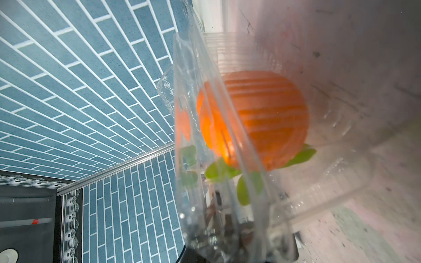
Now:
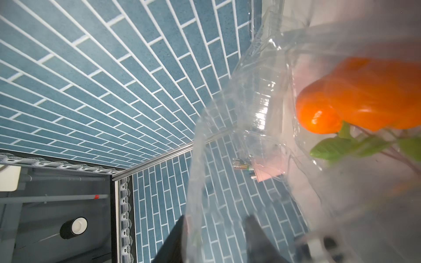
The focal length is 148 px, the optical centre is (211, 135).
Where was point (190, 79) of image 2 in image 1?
[144, 89]
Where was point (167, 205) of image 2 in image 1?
[122, 217]
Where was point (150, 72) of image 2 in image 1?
[102, 80]
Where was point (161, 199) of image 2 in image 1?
[115, 211]
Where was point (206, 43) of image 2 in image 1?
[156, 59]
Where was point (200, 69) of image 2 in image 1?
[153, 80]
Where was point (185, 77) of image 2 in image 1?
[139, 86]
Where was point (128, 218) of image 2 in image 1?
[74, 237]
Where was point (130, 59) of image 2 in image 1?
[80, 66]
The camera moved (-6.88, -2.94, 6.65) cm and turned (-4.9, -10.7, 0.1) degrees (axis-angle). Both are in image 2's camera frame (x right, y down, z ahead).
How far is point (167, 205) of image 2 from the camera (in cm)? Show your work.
Same point in image 1: (122, 217)
Lens distortion: small, but non-square pixels can throw off triangulation
Depth ≈ 81.4 cm
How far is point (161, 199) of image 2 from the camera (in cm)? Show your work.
Same point in image 1: (115, 211)
Lens distortion: small, but non-square pixels can throw off triangulation
Depth ≈ 83.3 cm
